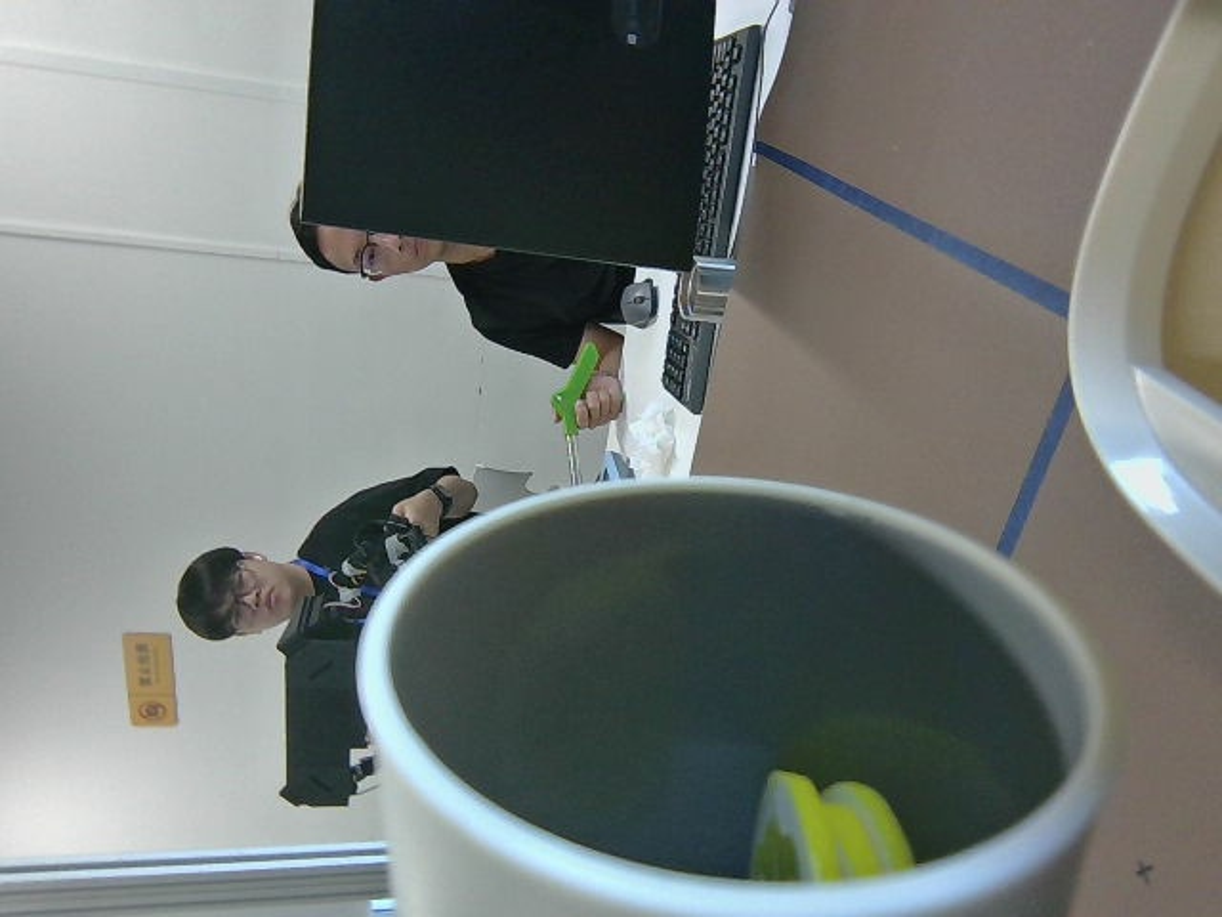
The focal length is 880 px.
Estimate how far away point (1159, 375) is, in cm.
16.8
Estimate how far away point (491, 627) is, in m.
0.139
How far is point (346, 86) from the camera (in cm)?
66.3
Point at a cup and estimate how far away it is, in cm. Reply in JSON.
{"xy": [592, 669], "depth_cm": 15.1}
